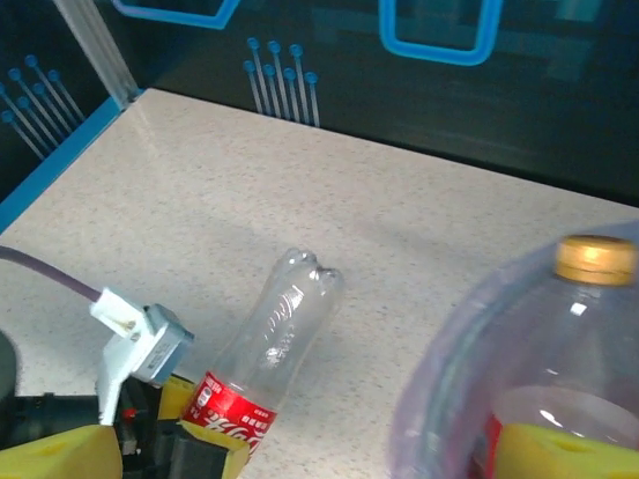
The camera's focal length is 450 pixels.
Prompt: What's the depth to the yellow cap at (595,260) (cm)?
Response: 19.5 cm.

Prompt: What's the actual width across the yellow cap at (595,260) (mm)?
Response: 21 mm.

